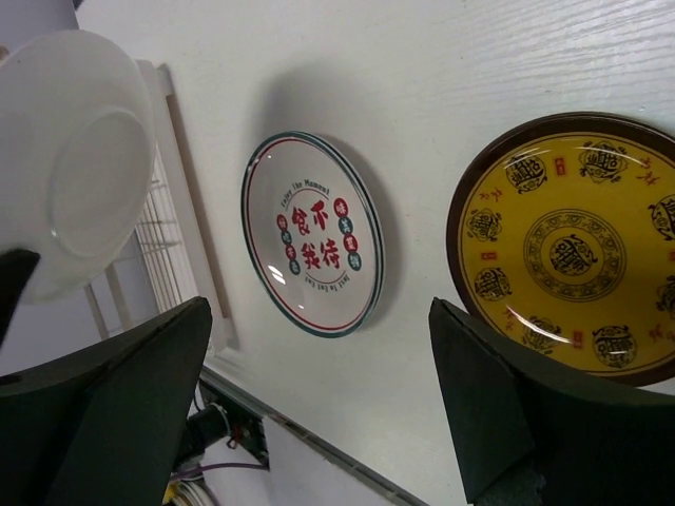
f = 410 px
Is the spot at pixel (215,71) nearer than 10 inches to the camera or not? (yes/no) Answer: No
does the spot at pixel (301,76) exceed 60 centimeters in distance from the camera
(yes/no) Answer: No
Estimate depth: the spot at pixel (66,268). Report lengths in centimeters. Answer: 29.6 centimeters
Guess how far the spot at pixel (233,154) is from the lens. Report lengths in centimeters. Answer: 49.1 centimeters
